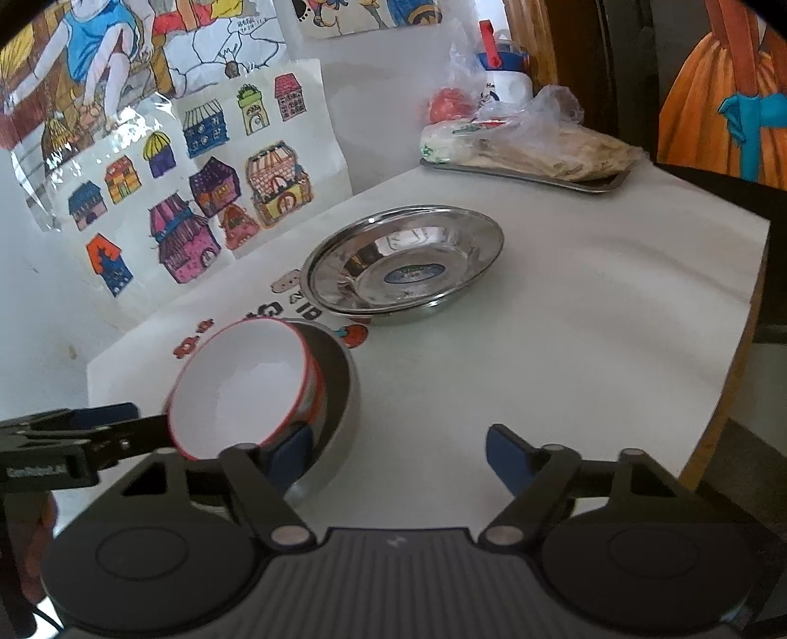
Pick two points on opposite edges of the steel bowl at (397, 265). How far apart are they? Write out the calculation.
Physical size ≈ 15.8 cm
Opposite edges: (303, 292), (503, 236)
Apparent size = √((503 − 303)² + (292 − 236)²) = 208 px
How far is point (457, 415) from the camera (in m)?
0.20
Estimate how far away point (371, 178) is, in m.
0.50
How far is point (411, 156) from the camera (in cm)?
52.0
